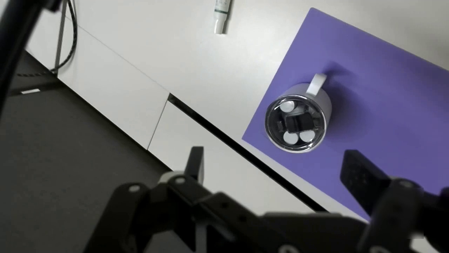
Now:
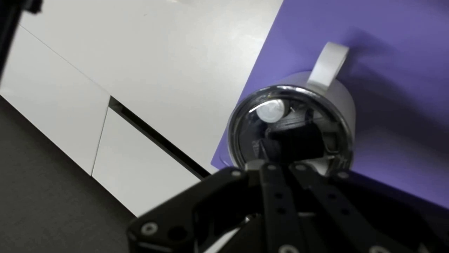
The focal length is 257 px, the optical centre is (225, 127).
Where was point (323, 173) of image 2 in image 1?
[313, 136]
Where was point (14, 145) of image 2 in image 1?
[89, 127]
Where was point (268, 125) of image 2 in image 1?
[285, 113]
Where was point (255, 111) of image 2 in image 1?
[279, 107]
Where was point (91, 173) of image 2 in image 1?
[147, 148]
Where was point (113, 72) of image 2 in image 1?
[173, 77]
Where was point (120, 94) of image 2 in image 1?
[178, 92]
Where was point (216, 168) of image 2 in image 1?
[246, 142]
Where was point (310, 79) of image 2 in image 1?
[307, 91]
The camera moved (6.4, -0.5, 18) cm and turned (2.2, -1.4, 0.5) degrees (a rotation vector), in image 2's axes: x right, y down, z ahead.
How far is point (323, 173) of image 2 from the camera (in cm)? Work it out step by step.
In image 1: (313, 136)
Lens distortion: small
Corrected for the turn = (313, 136) rotated by (-2.2, 1.4, -0.5) degrees = (320, 145)
Shift in y = 145 - 173 = -28 px
Pixels from centre = 145 - 127 = 18 px
Depth = (focal length · move down - pixels from centre · move ahead) / shift = (257 · (-0.5) - 18 · 18) / (-28) = (-128.5 - 324) / (-28) = -452.5 / (-28) = 16.2 cm
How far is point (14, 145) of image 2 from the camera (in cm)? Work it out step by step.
In image 1: (89, 127)
Lens distortion: small
Corrected for the turn = (89, 127) rotated by (-2.2, 1.4, -0.5) degrees = (97, 138)
Shift in x = 97 - 14 = 83 px
Pixels from centre = 97 - 225 = -128 px
Depth = (focal length · move right - pixels from centre · move ahead) / shift = (257 · 6.4 - (-128) · 18) / 83 = (1644.8 - (-2304)) / 83 = 3948.8 / 83 = 47.6 cm
